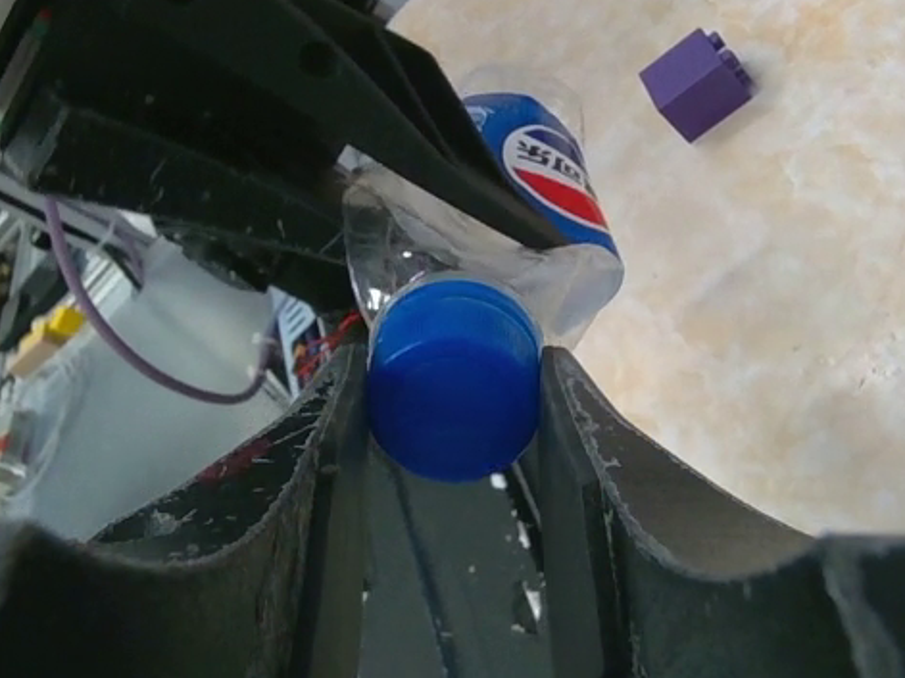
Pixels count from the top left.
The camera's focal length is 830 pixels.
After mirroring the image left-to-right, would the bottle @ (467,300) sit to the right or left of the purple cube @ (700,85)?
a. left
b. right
b
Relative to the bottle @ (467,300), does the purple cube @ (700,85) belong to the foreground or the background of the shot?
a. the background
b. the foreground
a
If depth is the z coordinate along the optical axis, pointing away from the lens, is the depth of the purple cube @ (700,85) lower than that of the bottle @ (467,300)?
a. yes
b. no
b
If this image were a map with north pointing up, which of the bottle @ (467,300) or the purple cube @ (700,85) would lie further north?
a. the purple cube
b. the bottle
a
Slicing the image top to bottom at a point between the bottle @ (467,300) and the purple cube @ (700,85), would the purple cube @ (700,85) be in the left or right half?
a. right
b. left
a
